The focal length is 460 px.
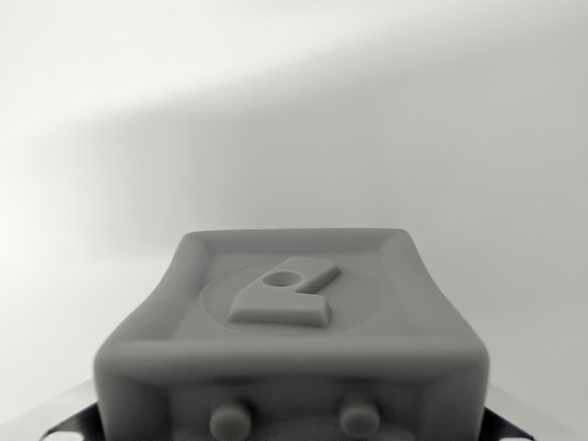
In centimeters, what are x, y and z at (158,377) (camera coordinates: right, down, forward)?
(-2.1, 2.3, 6.8)

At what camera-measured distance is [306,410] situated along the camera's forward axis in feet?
0.230

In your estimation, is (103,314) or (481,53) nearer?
(481,53)

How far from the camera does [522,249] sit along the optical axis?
144 mm

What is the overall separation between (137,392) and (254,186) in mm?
79

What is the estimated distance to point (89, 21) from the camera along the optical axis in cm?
12.6

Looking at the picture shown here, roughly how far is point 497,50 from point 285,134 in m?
0.063

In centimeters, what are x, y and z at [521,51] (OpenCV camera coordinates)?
(6.0, -4.7, 12.8)

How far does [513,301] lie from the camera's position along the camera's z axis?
0.149 meters

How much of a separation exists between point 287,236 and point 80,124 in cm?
7.3

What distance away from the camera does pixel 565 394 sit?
0.518 ft

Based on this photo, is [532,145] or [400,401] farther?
[532,145]

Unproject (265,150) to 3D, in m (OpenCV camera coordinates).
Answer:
(-0.011, -0.021, 0.136)

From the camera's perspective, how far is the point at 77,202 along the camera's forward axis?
0.460ft

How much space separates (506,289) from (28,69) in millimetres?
155

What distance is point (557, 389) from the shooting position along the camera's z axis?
0.157 m

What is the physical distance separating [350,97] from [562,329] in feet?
0.332

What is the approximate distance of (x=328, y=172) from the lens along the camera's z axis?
13.8 centimetres

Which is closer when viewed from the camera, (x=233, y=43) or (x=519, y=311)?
(x=233, y=43)

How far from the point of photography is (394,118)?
13.3 cm

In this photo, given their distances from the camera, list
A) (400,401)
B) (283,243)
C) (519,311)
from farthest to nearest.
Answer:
1. (519,311)
2. (283,243)
3. (400,401)

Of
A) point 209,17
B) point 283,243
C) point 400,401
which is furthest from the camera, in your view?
point 209,17

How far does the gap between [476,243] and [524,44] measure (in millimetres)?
57
